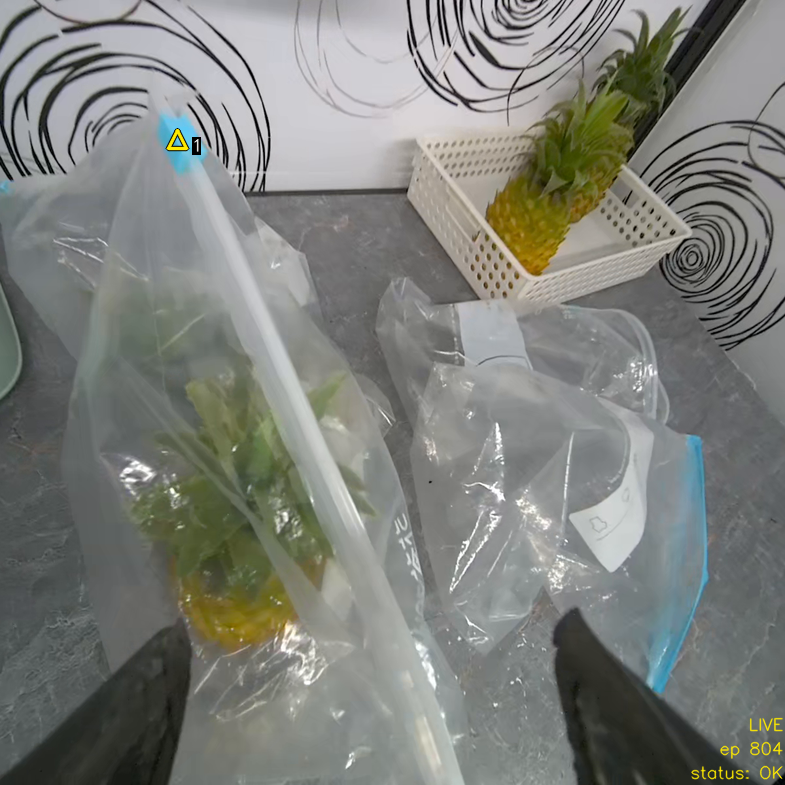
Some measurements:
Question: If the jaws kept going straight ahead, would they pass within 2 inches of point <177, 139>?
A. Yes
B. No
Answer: B. No

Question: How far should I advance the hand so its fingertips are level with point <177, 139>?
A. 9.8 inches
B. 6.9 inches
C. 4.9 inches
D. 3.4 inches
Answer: D. 3.4 inches

